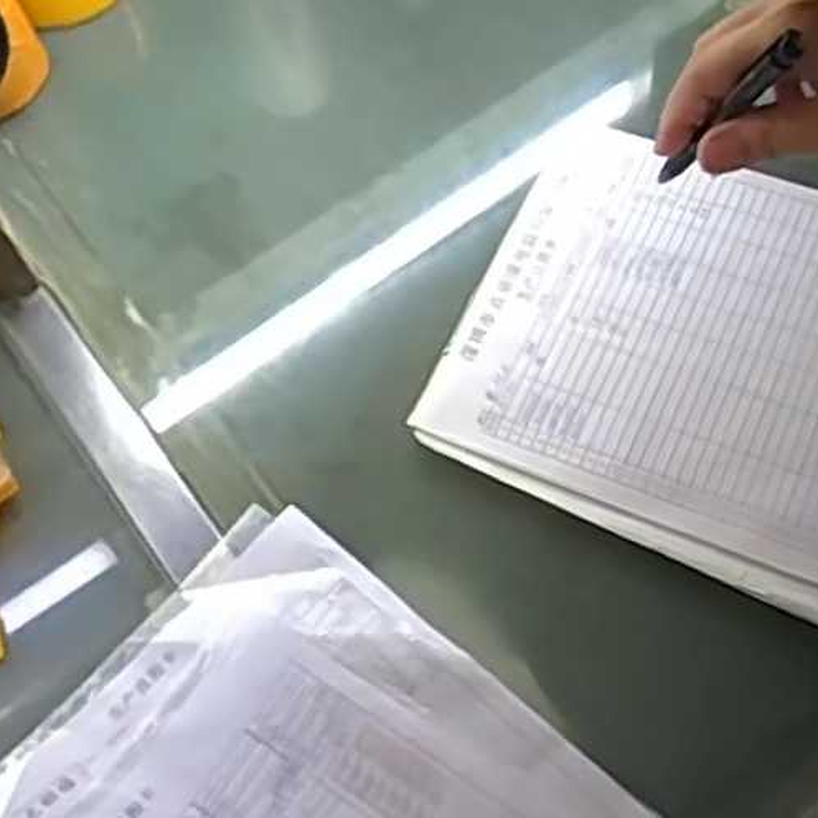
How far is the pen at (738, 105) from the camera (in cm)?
45.5
